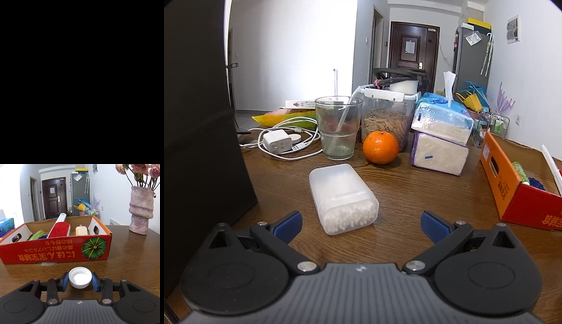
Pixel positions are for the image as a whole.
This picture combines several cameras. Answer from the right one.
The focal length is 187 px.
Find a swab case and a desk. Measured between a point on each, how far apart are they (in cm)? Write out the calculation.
Swab case: at (343, 198), depth ≈ 19.7 cm
Desk: at (413, 189), depth ≈ 27.9 cm
Offset across the image ≈ 9.8 cm
Depth offset = 27.9 - 19.7 = 8.2 cm
Straight-line distance = sqrt(offset across the image^2 + depth offset^2) = sqrt(9.8^2 + 8.2^2) = 12.8 cm
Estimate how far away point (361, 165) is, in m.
0.331
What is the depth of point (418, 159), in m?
0.326
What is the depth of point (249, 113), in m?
3.235
